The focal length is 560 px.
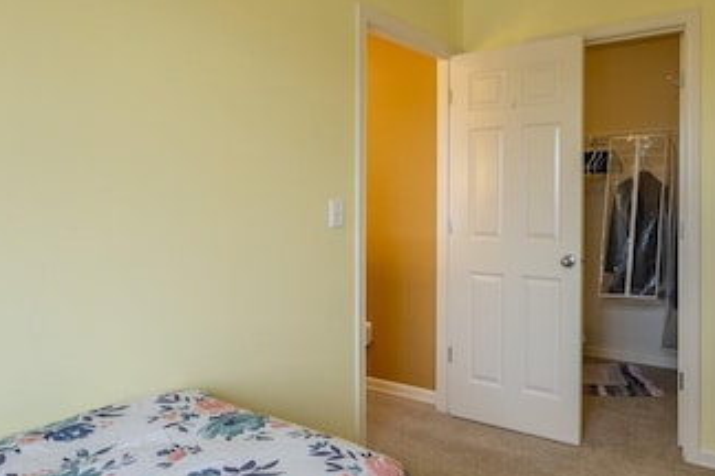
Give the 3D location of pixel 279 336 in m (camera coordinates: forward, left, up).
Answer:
(2.23, 0.27, -0.36)

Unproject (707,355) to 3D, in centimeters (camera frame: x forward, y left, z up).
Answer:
(234, -159, -53)

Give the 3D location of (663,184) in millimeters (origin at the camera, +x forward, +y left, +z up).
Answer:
(3665, -2184, 386)

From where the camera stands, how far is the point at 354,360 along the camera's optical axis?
2505 millimetres

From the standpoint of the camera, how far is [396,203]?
3.51m

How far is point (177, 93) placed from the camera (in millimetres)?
1875

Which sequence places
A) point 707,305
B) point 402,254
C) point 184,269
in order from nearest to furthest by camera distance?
1. point 184,269
2. point 707,305
3. point 402,254

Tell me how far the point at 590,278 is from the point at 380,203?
70.4 inches

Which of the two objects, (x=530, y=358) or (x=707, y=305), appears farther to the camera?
(x=530, y=358)

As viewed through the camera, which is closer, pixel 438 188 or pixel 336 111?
pixel 336 111

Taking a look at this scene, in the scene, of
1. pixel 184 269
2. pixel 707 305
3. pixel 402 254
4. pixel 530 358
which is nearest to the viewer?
pixel 184 269

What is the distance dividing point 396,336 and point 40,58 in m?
2.53

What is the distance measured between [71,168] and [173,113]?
0.35m

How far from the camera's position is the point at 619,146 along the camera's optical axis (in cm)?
386

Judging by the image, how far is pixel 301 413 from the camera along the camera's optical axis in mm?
2316

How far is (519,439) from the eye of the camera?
280 cm

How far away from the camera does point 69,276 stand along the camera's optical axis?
66.0 inches

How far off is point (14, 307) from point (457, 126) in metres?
2.15

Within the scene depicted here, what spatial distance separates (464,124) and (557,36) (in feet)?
2.18

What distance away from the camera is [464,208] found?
302 centimetres

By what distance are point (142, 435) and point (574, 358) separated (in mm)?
1948

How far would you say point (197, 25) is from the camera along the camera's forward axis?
1904mm

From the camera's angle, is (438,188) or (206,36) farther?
(438,188)
